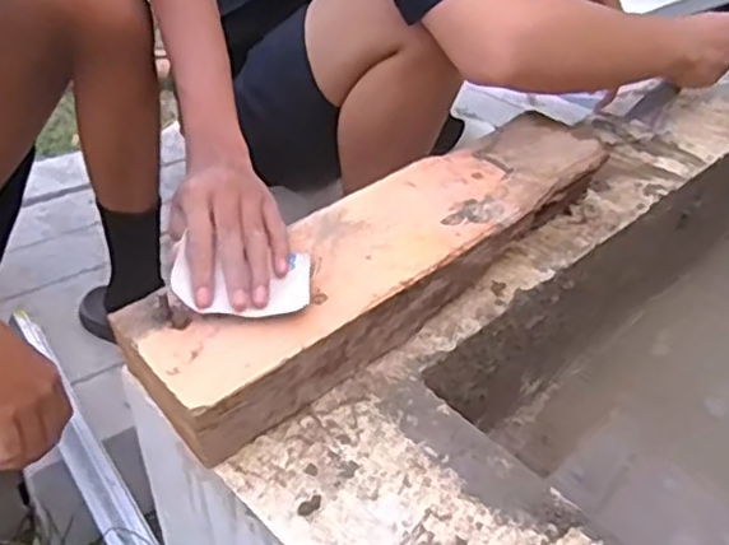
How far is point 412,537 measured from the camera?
1.620ft

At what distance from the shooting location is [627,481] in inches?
30.54

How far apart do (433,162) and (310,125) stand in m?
0.309

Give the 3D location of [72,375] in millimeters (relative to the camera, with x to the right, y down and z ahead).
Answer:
(-386, 135, 1023)

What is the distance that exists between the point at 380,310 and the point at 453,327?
8.7 cm

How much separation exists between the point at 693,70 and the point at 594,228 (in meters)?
0.256

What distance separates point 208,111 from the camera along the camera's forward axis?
27.00 inches

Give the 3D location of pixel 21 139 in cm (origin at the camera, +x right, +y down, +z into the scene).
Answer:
(-40.3, -15.6, 90.9)

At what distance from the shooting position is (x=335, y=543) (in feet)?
1.606

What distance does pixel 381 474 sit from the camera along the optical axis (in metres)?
0.531

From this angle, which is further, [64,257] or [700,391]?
[64,257]

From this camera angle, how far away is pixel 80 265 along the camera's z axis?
1215 mm

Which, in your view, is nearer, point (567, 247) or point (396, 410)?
point (396, 410)

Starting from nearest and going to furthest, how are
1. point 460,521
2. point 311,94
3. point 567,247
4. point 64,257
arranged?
1. point 460,521
2. point 567,247
3. point 311,94
4. point 64,257

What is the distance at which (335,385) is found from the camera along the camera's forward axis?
587mm

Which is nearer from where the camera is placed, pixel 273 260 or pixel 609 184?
pixel 273 260

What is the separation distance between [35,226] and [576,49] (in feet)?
3.020

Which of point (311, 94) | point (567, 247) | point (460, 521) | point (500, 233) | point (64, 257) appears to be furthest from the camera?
point (64, 257)

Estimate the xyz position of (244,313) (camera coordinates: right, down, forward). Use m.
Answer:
(-0.085, 0.029, 0.547)

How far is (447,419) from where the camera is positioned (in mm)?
569

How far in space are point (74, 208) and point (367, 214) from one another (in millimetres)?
829

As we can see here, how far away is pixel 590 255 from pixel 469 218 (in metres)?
0.149

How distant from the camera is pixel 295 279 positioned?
1.885 ft
